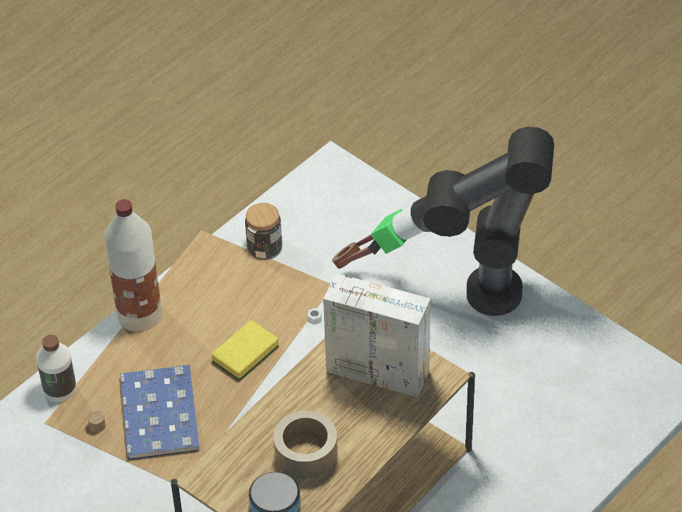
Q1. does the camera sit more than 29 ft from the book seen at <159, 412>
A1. No

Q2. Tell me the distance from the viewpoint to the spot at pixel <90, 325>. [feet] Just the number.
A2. 16.9

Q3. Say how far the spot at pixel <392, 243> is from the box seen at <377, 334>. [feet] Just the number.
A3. 1.3

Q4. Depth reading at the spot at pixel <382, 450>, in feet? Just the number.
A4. 11.3

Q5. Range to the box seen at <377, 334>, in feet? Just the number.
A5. 11.3

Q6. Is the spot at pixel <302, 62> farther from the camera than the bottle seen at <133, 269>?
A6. Yes

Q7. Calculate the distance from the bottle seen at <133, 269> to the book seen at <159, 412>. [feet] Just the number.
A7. 0.9

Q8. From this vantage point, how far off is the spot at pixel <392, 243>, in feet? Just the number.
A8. 12.5

